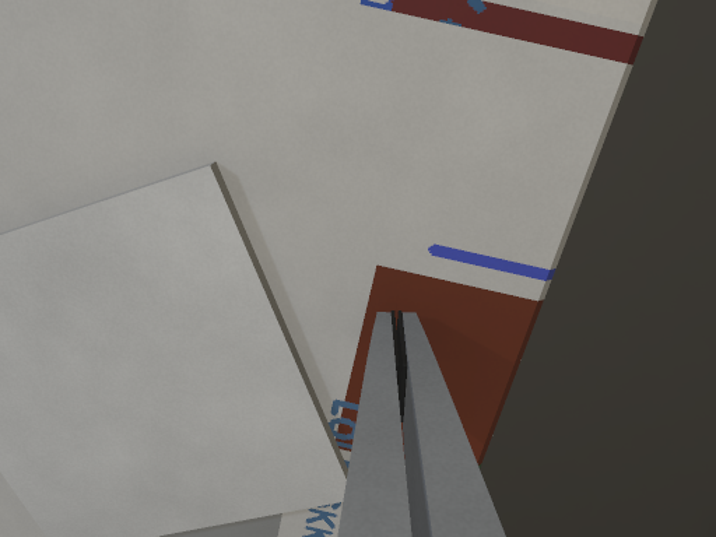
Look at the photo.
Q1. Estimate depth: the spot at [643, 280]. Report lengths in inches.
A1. approx. 41.8 inches

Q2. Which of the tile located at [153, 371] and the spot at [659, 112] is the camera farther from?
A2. the spot at [659, 112]

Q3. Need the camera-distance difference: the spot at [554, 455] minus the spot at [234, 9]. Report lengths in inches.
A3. approx. 43.7 inches

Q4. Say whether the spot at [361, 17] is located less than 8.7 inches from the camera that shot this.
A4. yes

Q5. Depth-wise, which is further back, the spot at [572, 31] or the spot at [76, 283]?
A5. the spot at [76, 283]

